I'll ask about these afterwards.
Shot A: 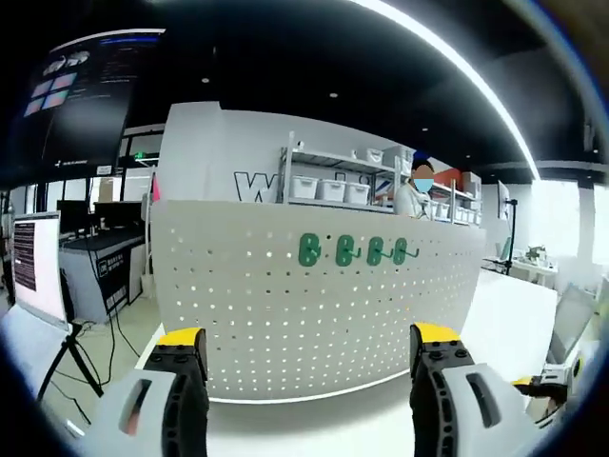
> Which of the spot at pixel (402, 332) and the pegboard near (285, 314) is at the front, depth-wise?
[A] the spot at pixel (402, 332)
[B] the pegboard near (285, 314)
B
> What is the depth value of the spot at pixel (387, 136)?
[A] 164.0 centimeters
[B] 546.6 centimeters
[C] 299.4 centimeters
C
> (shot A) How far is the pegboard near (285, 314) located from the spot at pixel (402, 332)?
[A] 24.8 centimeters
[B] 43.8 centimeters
A
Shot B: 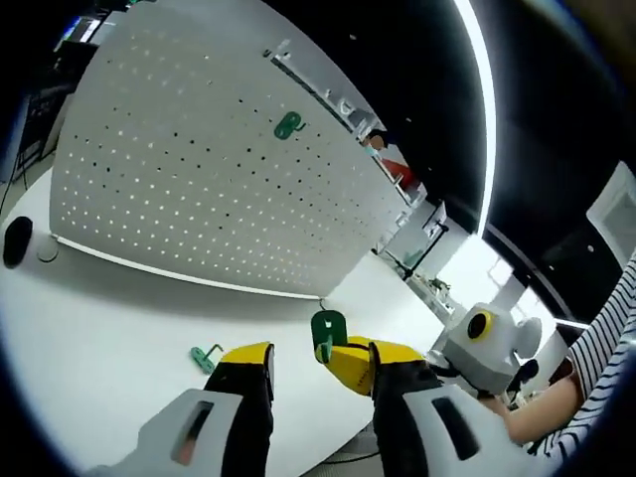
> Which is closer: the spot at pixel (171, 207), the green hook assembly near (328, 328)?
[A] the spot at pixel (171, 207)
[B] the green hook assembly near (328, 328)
B
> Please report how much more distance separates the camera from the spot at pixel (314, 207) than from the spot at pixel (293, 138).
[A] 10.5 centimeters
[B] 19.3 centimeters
A
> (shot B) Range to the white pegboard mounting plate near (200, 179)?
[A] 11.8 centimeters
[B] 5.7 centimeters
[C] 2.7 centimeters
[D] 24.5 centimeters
D
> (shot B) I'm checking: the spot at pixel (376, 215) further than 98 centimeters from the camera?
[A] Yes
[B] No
B
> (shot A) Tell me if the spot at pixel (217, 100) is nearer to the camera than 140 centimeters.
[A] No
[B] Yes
A
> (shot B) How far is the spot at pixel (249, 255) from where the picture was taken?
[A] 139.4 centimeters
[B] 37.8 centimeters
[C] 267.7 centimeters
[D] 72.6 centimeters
B
